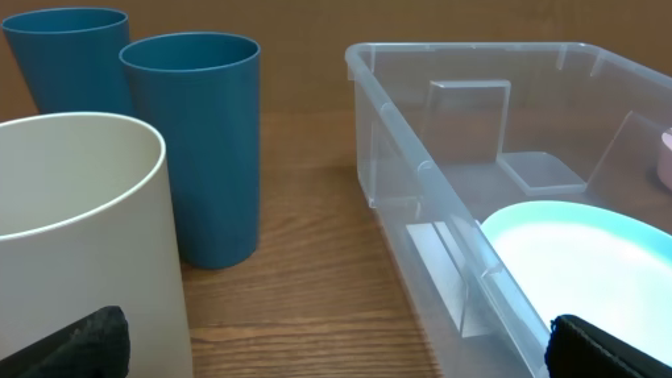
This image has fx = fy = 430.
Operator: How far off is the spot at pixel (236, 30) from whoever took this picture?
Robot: I'd estimate 0.543 meters.
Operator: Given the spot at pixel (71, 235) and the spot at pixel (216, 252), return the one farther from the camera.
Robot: The spot at pixel (216, 252) is farther.
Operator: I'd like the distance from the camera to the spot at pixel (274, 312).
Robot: Maybe 0.309 meters.
